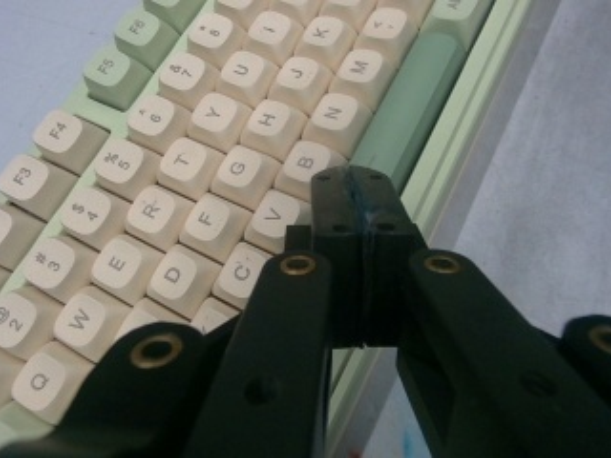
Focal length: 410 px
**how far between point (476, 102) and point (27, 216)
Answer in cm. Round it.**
15 cm

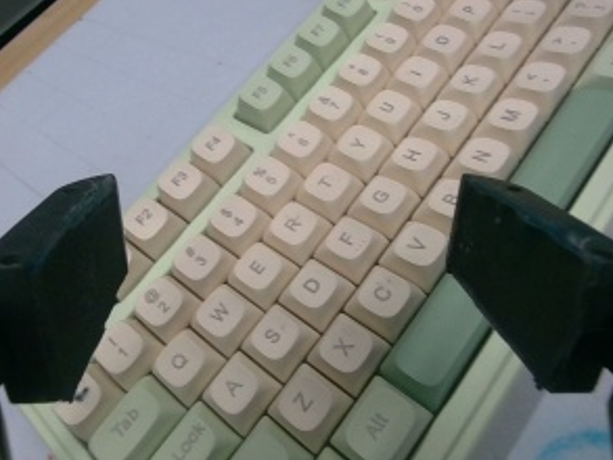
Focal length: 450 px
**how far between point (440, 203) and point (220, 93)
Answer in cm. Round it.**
15 cm

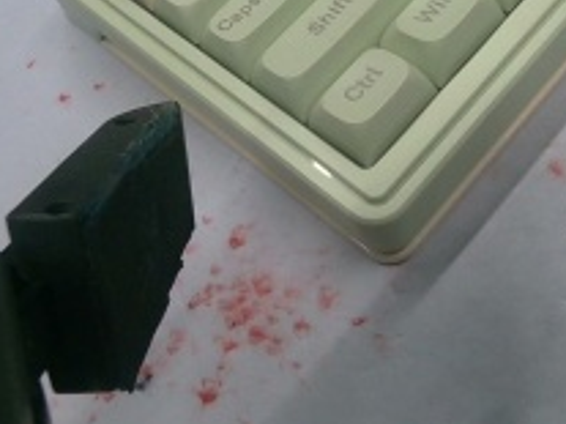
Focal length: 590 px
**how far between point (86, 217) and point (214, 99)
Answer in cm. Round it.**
7 cm

